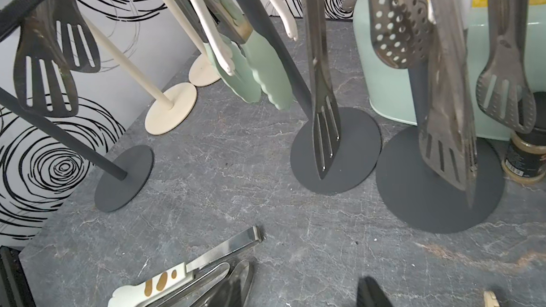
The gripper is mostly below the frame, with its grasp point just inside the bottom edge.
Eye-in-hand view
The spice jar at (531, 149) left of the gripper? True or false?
false
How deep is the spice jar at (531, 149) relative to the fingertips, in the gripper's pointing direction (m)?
0.175 m
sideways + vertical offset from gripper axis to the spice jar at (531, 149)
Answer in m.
0.213 m to the right and 0.057 m down
